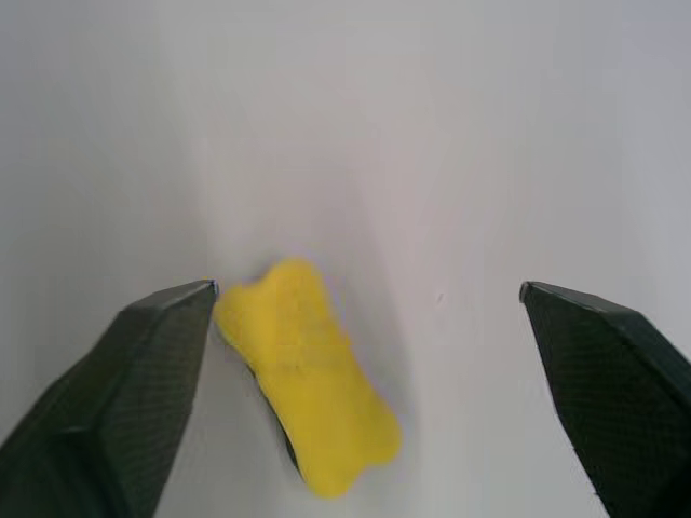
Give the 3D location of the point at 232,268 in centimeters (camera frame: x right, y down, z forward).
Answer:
(-3.5, 0.3, 13.9)

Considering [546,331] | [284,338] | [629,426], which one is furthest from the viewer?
[284,338]

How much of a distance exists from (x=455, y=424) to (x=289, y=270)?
80 mm

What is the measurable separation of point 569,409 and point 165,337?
0.08 metres

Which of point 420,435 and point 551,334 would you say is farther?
point 420,435

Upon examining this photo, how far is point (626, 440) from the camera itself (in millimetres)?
66

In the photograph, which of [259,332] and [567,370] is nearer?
[567,370]

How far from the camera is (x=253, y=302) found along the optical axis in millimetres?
124

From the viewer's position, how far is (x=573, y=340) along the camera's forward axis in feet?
0.26

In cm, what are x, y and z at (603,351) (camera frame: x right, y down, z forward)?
(4.4, 1.6, 7.1)

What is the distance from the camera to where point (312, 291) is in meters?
0.13

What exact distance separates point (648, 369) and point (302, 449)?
88 mm

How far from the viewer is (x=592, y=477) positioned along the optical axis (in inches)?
2.94

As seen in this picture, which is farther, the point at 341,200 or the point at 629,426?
the point at 341,200

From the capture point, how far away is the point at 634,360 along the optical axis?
0.211 ft

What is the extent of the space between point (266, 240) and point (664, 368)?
0.11 m

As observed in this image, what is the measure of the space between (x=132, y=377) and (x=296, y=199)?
0.10 m

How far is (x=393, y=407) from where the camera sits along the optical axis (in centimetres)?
14.6

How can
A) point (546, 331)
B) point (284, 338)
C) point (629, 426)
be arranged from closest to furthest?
point (629, 426) → point (546, 331) → point (284, 338)

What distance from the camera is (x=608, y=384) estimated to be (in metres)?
0.07

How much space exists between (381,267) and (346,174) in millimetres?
37

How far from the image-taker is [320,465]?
0.396 feet

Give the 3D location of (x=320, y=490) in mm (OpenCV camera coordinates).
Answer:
(-6, 66, 120)
